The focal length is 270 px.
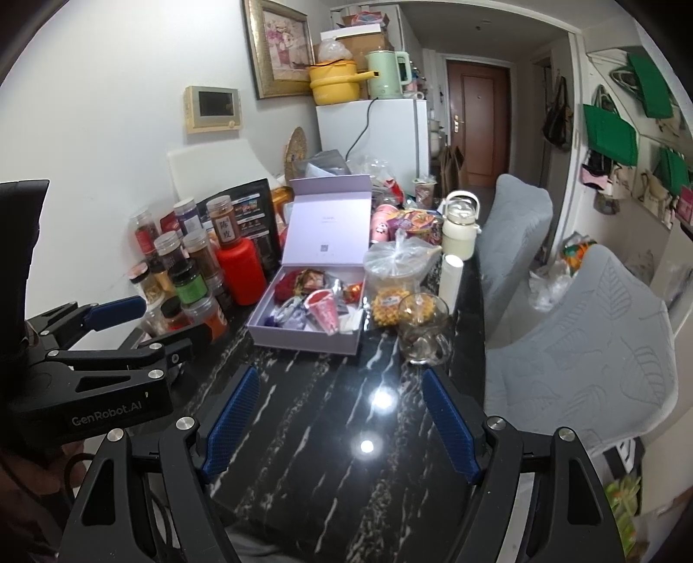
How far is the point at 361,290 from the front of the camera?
59.9 centimetres

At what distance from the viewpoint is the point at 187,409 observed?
430 millimetres

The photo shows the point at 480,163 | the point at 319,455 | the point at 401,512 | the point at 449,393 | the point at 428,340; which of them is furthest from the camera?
the point at 480,163

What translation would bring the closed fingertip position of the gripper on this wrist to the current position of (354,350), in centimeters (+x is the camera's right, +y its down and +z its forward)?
(2.4, 6.8, 37.2)

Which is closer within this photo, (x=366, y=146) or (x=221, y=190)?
(x=221, y=190)

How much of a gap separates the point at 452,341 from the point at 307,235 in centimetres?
44.5

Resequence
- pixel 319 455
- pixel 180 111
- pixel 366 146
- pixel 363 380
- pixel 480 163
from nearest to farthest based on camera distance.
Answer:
pixel 319 455
pixel 363 380
pixel 180 111
pixel 366 146
pixel 480 163

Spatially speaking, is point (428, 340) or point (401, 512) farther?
point (428, 340)

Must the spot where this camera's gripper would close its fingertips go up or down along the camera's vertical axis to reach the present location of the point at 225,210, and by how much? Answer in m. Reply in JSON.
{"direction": "up", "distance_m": 0.227}

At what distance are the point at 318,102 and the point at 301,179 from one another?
0.639 m

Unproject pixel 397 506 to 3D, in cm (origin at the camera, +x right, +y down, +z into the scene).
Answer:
(7.9, 29.5, 28.1)

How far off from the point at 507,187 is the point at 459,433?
1.004 metres

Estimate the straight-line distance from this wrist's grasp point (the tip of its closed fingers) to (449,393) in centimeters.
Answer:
5.3

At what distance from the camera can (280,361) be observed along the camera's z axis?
0.516 m

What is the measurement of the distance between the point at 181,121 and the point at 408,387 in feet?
2.826

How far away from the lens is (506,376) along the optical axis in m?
0.602

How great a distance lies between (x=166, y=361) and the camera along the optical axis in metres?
0.106

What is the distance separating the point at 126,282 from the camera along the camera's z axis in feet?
1.623

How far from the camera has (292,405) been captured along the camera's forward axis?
17.13 inches

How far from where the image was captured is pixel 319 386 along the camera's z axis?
1.512 ft

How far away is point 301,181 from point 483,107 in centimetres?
363.5

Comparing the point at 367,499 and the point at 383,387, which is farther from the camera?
the point at 383,387

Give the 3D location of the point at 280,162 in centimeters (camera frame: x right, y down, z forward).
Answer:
(-25.4, -56.1, 100.3)

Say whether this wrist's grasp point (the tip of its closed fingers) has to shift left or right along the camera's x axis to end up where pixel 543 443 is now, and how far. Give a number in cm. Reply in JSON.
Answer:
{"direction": "right", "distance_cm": 7.5}

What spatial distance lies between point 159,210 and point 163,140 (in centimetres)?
19.5

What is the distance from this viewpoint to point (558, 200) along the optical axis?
152.0 centimetres

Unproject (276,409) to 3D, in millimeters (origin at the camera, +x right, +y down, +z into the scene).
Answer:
(-113, 200, 429)
